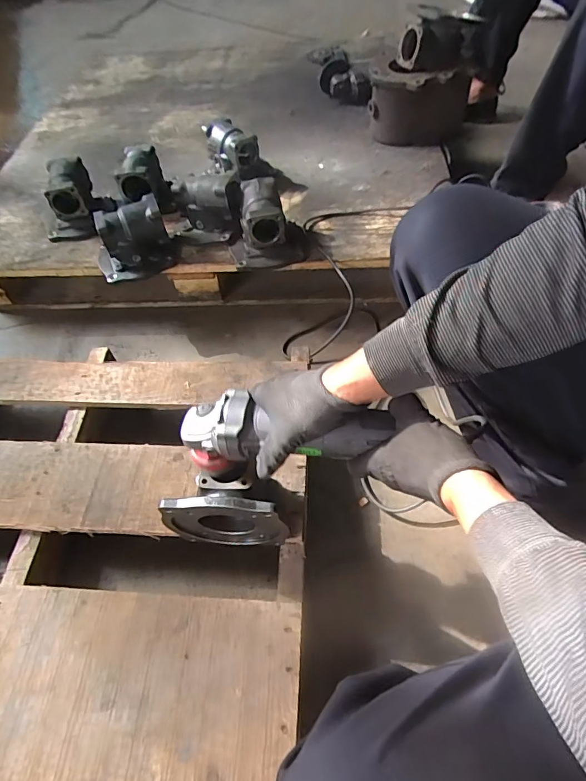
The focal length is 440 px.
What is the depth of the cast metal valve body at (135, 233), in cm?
88.1
